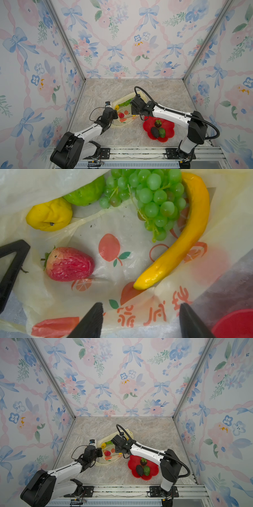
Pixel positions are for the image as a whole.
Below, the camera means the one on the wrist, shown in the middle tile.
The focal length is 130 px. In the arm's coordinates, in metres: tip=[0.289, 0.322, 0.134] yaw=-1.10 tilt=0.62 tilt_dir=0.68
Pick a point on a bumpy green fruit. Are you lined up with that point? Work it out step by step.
Bumpy green fruit: pixel (85, 193)
Going straight down, the gripper lands at: (153, 283)
Error right in the image ≈ -0.098 m
Error up in the image ≈ 0.121 m
Image right, in the arm's axes = (cos(yaw), sin(yaw)) = (cos(-1.10), sin(-1.10)) = (0.454, -0.891)
Image up, in the arm's axes = (-sin(yaw), cos(yaw)) = (0.891, 0.454)
Move = error right · image right + error up · image up = -0.098 · (0.454, -0.891) + 0.121 · (0.891, 0.454) = (0.063, 0.142) m
Goal = tip + move = (0.289, 0.322) + (0.063, 0.142) = (0.352, 0.464) m
Distance to move = √(0.063² + 0.142²) = 0.155 m
Lined up (within 0.02 m)? 0.155 ≥ 0.02, so no
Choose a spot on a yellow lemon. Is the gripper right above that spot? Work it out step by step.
Yellow lemon: pixel (50, 214)
Going straight down, the gripper lands at: (153, 283)
Error right in the image ≈ -0.146 m
Error up in the image ≈ 0.091 m
Image right, in the arm's axes = (cos(yaw), sin(yaw)) = (cos(-1.10), sin(-1.10)) = (0.454, -0.891)
Image up, in the arm's axes = (-sin(yaw), cos(yaw)) = (0.891, 0.454)
Move = error right · image right + error up · image up = -0.146 · (0.454, -0.891) + 0.091 · (0.891, 0.454) = (0.015, 0.171) m
Goal = tip + move = (0.289, 0.322) + (0.015, 0.171) = (0.304, 0.493) m
Distance to move = √(0.015² + 0.171²) = 0.172 m
Lined up (within 0.02 m)? 0.172 ≥ 0.02, so no
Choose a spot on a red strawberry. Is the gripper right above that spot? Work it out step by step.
Red strawberry: pixel (69, 264)
Going straight down, the gripper lands at: (153, 283)
Error right in the image ≈ -0.122 m
Error up in the image ≈ 0.024 m
Image right, in the arm's axes = (cos(yaw), sin(yaw)) = (cos(-1.10), sin(-1.10)) = (0.454, -0.891)
Image up, in the arm's axes = (-sin(yaw), cos(yaw)) = (0.891, 0.454)
Move = error right · image right + error up · image up = -0.122 · (0.454, -0.891) + 0.024 · (0.891, 0.454) = (-0.034, 0.120) m
Goal = tip + move = (0.289, 0.322) + (-0.034, 0.120) = (0.255, 0.442) m
Distance to move = √((-0.034)² + 0.120²) = 0.125 m
Lined up (within 0.02 m)? 0.125 ≥ 0.02, so no
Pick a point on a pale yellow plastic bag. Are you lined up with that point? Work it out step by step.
Pale yellow plastic bag: pixel (247, 179)
Going straight down, the gripper lands at: (153, 283)
Error right in the image ≈ 0.102 m
Error up in the image ≈ 0.110 m
Image right, in the arm's axes = (cos(yaw), sin(yaw)) = (cos(-1.10), sin(-1.10)) = (0.454, -0.891)
Image up, in the arm's axes = (-sin(yaw), cos(yaw)) = (0.891, 0.454)
Move = error right · image right + error up · image up = 0.102 · (0.454, -0.891) + 0.110 · (0.891, 0.454) = (0.144, -0.041) m
Goal = tip + move = (0.289, 0.322) + (0.144, -0.041) = (0.433, 0.281) m
Distance to move = √(0.144² + (-0.041)²) = 0.150 m
Lined up (within 0.02 m)? 0.150 ≥ 0.02, so no
